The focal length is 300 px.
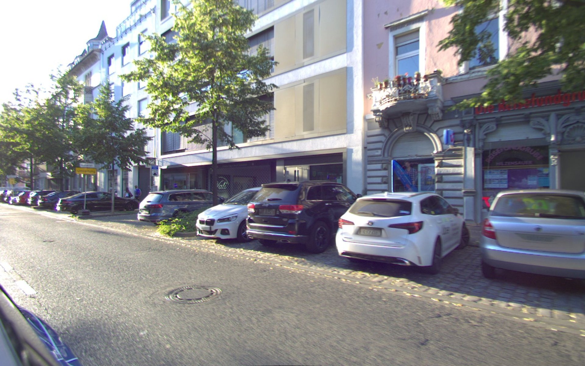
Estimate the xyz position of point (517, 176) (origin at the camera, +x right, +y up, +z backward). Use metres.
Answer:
(7.78, 0.18, -10.30)

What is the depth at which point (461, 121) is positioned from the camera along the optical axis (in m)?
10.6

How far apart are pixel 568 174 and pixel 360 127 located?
271 inches

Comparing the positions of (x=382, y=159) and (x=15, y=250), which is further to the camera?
(x=382, y=159)

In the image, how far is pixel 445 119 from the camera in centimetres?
1101

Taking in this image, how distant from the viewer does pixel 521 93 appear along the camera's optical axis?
580cm

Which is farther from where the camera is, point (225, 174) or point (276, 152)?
point (225, 174)

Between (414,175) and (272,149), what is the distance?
24.1 ft

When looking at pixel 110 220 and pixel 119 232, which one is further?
pixel 110 220

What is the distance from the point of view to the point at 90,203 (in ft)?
62.8

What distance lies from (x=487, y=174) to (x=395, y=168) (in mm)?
3232

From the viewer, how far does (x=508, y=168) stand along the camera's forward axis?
34.3 ft

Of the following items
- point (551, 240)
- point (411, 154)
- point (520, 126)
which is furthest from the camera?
point (411, 154)

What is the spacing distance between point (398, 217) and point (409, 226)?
0.23 meters

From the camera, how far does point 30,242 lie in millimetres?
9075

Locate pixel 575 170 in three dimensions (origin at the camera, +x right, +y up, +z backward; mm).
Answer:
(8575, 341, -9063)

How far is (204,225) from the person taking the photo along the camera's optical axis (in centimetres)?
868

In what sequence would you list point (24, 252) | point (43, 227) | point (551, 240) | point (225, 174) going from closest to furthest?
point (551, 240)
point (24, 252)
point (43, 227)
point (225, 174)

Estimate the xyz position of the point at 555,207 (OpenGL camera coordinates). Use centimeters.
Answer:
(388, -35, -441)

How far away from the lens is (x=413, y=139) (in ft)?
39.4

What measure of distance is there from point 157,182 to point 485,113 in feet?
74.0

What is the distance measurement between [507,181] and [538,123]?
1950mm

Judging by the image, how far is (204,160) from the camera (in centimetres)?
2048
